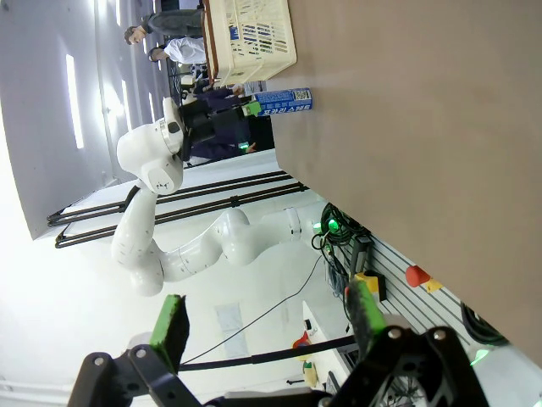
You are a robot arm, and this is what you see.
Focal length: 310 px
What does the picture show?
A white robot arm gripping a blue item beside a cream plastic basket on a brown surface, seen sideways from a gripper's camera.
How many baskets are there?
One
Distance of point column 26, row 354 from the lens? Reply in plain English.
192 centimetres from the camera.
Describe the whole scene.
The view is turned sideways, with a black gripper with green-tipped fingers in the foreground and a large brown tabletop. Across the table, a white robot arm holds a blue item next to a cream plastic basket. People stand in the background, and cables and a red button are near the table's edge.
